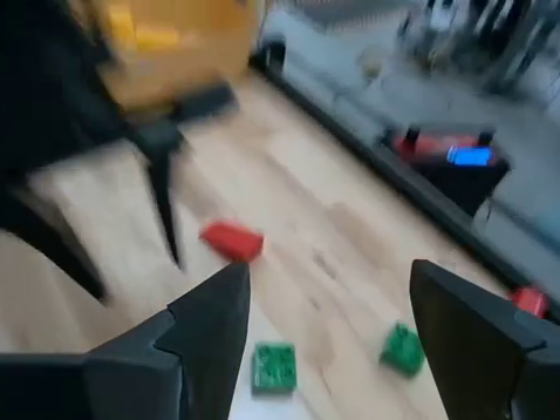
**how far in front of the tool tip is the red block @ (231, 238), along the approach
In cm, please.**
24.0 centimetres

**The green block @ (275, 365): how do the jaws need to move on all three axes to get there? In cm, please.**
Left: 2.3 centimetres / down: 15.6 centimetres / forward: 13.7 centimetres

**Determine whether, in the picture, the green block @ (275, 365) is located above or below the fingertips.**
Below

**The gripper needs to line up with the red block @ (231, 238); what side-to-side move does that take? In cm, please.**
Left: 6.9 centimetres

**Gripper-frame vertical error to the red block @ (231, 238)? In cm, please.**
Down: 9.6 centimetres

